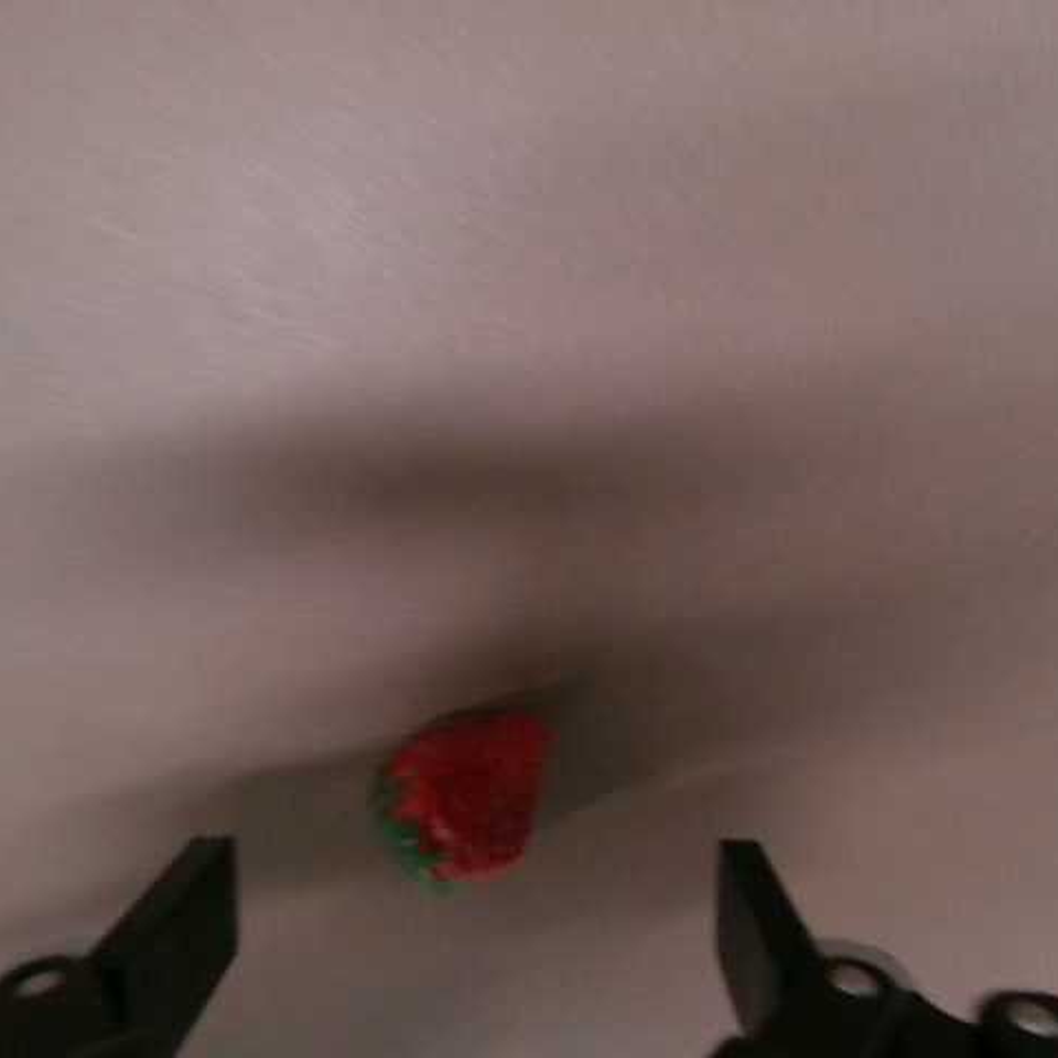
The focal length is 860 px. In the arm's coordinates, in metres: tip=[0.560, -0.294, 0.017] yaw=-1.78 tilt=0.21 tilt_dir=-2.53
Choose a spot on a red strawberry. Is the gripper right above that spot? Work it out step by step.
Red strawberry: at (452, 799)
Spot straight below the gripper: (477, 861)
Gap right in the image ≈ -0.005 m
Gap up in the image ≈ 0.014 m
Image right, in the arm's axes = (cos(yaw), sin(yaw)) = (cos(-1.78), sin(-1.78)) = (-0.208, -0.978)
Image up, in the arm's axes = (-sin(yaw), cos(yaw)) = (0.978, -0.208)
Move = gap right × image right + gap up × image up = -0.005 × (-0.208, -0.978) + 0.014 × (0.978, -0.208) = (0.015, 0.002) m
New position = tip + move = (0.560, -0.294) + (0.015, 0.002) = (0.575, -0.292) m
Length of the move = √(0.015² + 0.002²) = 0.015 m
Lined up (within 0.02 m)? 0.015 < 0.02, so yes
